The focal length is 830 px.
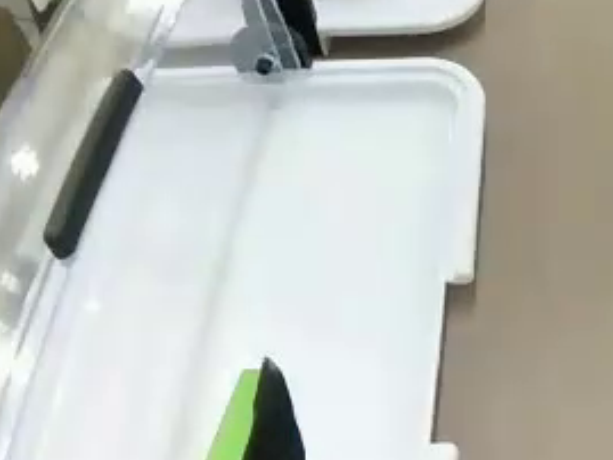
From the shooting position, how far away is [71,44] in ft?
1.336

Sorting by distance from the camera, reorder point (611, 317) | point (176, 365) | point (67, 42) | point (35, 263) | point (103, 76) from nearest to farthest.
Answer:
point (35, 263) → point (103, 76) → point (67, 42) → point (611, 317) → point (176, 365)

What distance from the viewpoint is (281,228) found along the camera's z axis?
1.758ft

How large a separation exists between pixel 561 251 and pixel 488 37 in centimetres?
19.9

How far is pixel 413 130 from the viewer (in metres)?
0.557

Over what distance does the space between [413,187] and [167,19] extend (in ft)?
0.660

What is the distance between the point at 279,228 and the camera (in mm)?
536

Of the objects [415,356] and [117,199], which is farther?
[117,199]

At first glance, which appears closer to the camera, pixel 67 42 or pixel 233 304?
pixel 67 42

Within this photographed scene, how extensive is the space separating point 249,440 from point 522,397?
1.129 ft

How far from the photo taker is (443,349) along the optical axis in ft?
1.538

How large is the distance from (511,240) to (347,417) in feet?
0.493

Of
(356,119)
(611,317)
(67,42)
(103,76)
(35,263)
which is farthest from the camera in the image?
(356,119)

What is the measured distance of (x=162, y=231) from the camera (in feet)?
1.843

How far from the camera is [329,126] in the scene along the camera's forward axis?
0.575 meters

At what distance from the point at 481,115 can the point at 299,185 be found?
13.0 centimetres

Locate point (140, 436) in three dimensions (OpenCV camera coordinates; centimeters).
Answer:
(-10.0, 12.2, 47.5)

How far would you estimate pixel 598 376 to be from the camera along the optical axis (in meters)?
0.435

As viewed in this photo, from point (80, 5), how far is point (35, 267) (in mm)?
177

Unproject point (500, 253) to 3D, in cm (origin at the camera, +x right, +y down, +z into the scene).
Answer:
(11.7, 1.6, 49.5)

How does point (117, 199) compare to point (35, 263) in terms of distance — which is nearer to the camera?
point (35, 263)

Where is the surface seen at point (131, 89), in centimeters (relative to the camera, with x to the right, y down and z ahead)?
(-8.0, -6.1, 36.4)

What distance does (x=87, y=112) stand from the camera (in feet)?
1.192
